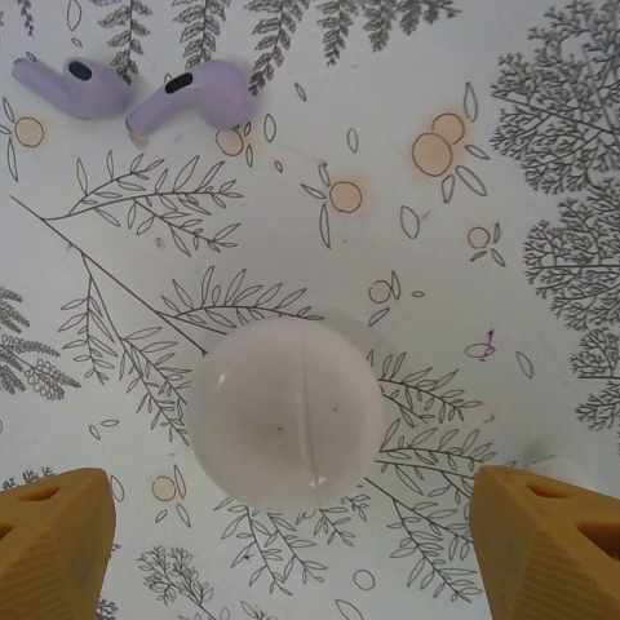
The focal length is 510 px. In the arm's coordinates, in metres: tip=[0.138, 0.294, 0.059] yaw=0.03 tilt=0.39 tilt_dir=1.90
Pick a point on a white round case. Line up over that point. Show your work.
White round case: pixel (286, 416)
Where the gripper would land: (312, 420)
Offset right in the picture ≈ -0.007 m
Offset up in the picture ≈ 0.000 m
Picture right, in the arm's axes = (cos(yaw), sin(yaw)) = (cos(0.03), sin(0.03)) = (1.000, 0.030)
Picture up, in the arm's axes = (-sin(yaw), cos(yaw)) = (-0.030, 1.000)
Move = offset right × picture right + offset up × picture up = -0.007 × (1.000, 0.030) + 0.000 × (-0.030, 1.000) = (-0.007, 0.000) m
New position = tip + move = (0.138, 0.294) + (-0.007, 0.000) = (0.131, 0.294) m
Distance to move = √((-0.007)² + 0.000²) = 0.007 m
Already lined up (within 0.02 m)? 0.007 < 0.02, so yes
